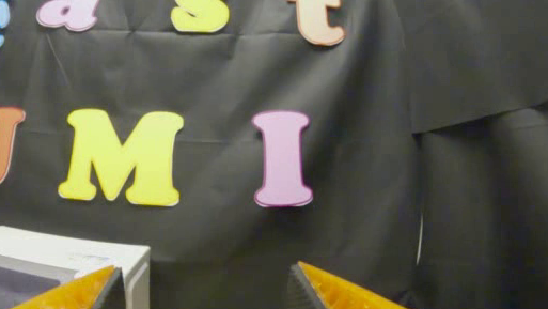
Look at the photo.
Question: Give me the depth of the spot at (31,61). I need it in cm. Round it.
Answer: 83 cm.

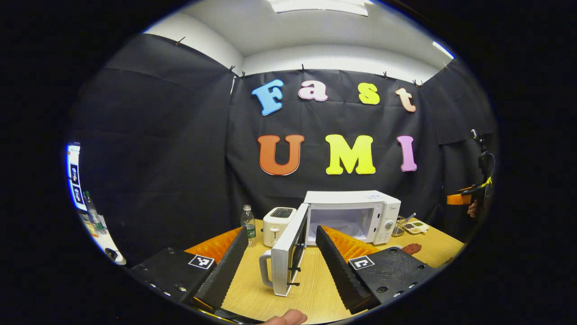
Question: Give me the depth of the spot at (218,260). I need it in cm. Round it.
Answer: 7 cm.

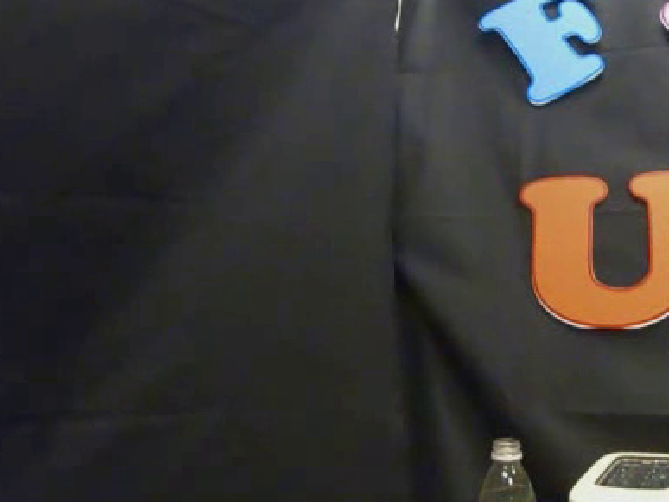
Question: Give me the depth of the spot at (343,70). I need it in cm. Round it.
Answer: 99 cm.

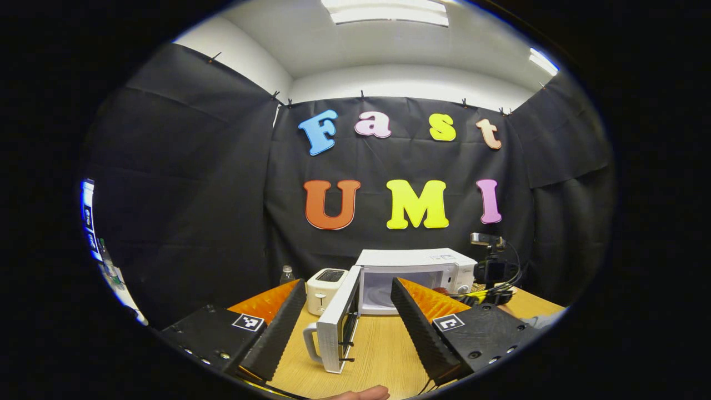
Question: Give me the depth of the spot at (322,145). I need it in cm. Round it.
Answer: 100 cm.

